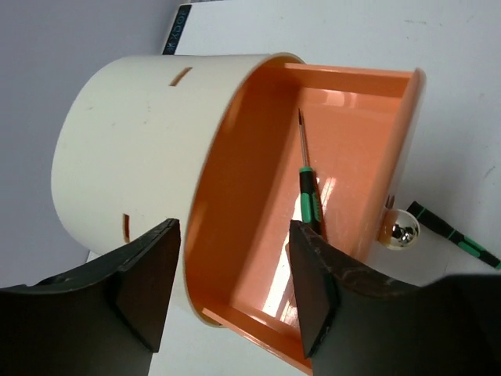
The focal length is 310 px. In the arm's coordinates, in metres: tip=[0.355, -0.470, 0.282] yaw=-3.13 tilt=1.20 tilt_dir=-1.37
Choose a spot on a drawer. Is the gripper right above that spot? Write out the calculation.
Drawer: at (344, 117)
Going straight down, the gripper lands at: (337, 256)
Offset right in the image ~ 0.046 m
Offset up in the image ~ 0.086 m
Image right, in the arm's axes = (cos(yaw), sin(yaw)) = (cos(-3.13), sin(-3.13)) = (-1.000, -0.012)
Image up, in the arm's axes = (-sin(yaw), cos(yaw)) = (0.012, -1.000)
Move = offset right * image right + offset up * image up = 0.046 * (-1.000, -0.012) + 0.086 * (0.012, -1.000) = (-0.045, -0.087) m
New position = tip + move = (0.355, -0.470) + (-0.045, -0.087) = (0.310, -0.557) m
Distance to move = sqrt((-0.045)**2 + (-0.087)**2) = 0.098 m
Lined up (within 0.02 m)? 0.098 >= 0.02, so no
